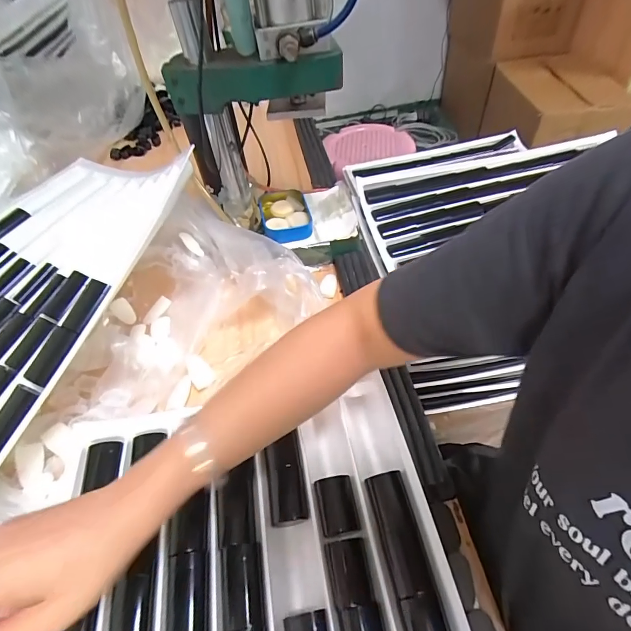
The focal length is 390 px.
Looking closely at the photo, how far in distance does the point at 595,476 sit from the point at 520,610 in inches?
5.81

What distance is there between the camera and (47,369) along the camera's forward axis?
14.55 inches

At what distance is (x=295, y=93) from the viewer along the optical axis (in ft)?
1.356

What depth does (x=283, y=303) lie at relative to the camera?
0.499 meters

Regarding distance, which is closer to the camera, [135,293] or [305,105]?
[305,105]

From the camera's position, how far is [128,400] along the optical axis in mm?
436

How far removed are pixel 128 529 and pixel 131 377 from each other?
0.764 ft

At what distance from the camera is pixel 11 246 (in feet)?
1.648

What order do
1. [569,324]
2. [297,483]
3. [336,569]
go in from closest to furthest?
[569,324]
[336,569]
[297,483]

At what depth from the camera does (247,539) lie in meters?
0.335

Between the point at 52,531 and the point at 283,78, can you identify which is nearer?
the point at 52,531

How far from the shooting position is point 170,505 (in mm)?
252

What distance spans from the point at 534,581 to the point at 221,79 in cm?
49.3

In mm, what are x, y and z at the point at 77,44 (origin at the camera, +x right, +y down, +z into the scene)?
(-519, -592, 844)

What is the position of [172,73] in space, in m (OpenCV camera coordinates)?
(-0.149, -0.253, 0.404)

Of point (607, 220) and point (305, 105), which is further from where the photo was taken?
point (305, 105)

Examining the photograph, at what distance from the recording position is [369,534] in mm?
330

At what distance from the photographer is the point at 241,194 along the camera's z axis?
530 millimetres

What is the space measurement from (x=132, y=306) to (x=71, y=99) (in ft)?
1.690

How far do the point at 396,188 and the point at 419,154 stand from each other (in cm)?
48.8

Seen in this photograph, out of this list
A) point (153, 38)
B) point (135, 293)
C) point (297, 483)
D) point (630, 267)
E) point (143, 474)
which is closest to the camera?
point (630, 267)

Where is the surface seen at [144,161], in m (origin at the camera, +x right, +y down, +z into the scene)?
(-0.371, -0.334, 0.839)

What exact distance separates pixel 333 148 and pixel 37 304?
1.167 m
